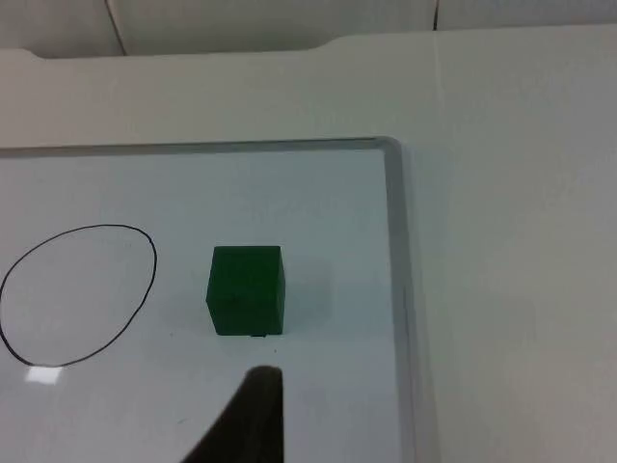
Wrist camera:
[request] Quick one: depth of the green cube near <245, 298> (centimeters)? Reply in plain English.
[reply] From where the picture was taken, the green cube near <245, 298> is about 40 centimeters away.
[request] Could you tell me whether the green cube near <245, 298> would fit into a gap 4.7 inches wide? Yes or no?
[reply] Yes
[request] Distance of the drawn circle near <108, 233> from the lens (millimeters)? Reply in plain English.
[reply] The distance between the lens and the drawn circle near <108, 233> is 523 millimeters.
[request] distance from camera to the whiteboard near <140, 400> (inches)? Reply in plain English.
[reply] Along the camera's viewing axis, the whiteboard near <140, 400> is 16 inches out.
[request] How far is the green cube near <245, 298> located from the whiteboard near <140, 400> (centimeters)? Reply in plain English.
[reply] The real-world distance between the green cube near <245, 298> and the whiteboard near <140, 400> is approximately 10 centimeters.
